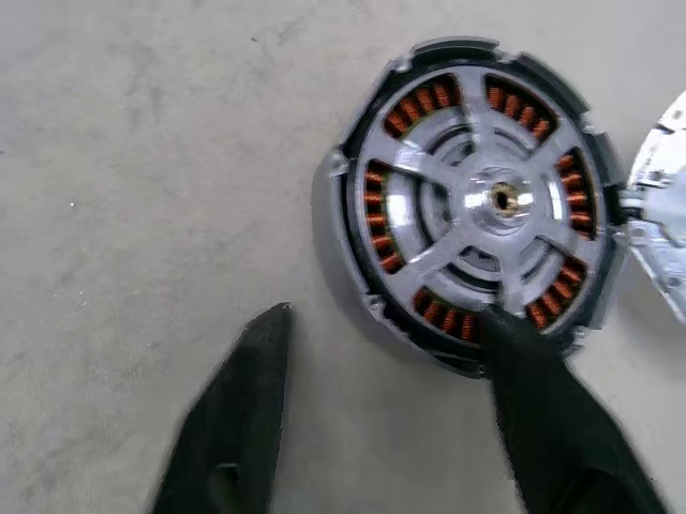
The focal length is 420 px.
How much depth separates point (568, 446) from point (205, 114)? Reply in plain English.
Point (205, 114) is 4.2 cm farther back.
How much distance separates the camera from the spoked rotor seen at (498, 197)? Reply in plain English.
Estimated at 9.9 cm.
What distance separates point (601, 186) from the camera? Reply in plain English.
That's 11.1 cm.
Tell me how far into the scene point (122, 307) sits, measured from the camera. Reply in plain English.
Close to 9.2 cm.
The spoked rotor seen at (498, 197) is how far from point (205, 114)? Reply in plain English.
7.5 cm
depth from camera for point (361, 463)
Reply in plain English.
Estimated at 9.8 cm.
